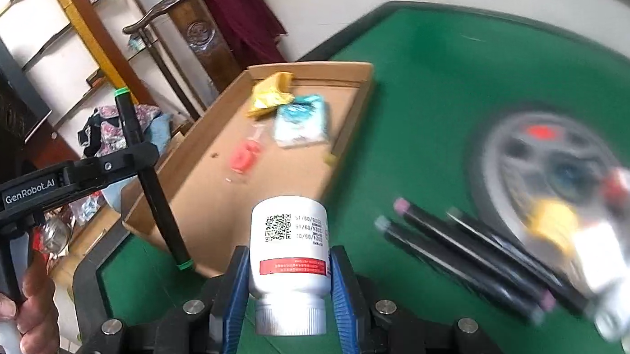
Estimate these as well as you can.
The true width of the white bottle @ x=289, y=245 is thirty-one millimetres.
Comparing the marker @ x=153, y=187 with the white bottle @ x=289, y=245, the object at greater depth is the marker.
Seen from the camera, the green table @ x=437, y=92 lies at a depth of two hundred ninety millimetres.
